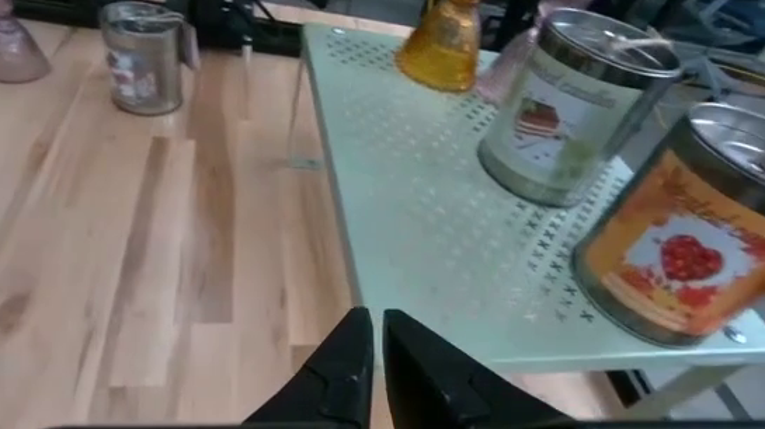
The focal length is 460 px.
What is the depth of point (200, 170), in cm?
45.6
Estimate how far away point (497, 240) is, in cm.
24.7
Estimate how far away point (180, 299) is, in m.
0.354
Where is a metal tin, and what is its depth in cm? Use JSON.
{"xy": [591, 84], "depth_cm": 22.6}
